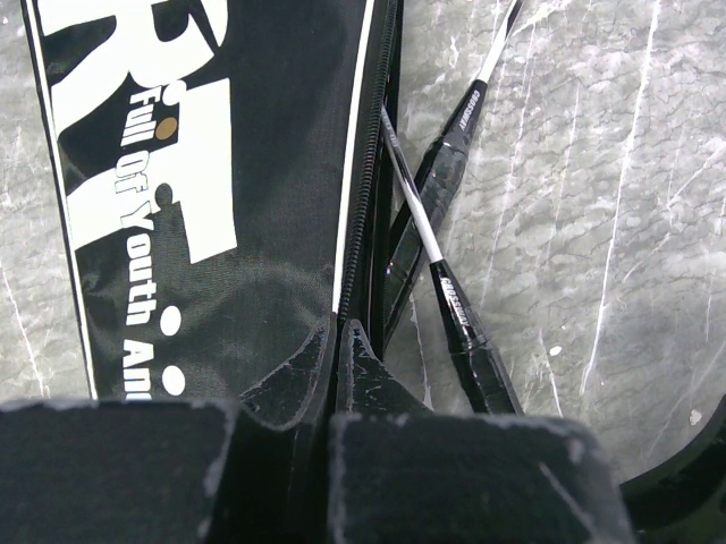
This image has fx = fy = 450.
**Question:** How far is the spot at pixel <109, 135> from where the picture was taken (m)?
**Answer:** Approx. 0.231 meters.

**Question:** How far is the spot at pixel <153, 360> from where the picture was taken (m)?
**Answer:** Approx. 0.219 meters.

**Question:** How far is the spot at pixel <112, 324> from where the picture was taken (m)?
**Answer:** Approx. 0.228 meters.

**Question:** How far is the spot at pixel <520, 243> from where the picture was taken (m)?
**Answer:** Approx. 0.275 meters.

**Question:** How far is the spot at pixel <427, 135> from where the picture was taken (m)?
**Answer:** Approx. 0.270 meters.

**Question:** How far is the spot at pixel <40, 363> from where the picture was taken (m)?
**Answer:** Approx. 0.241 meters.

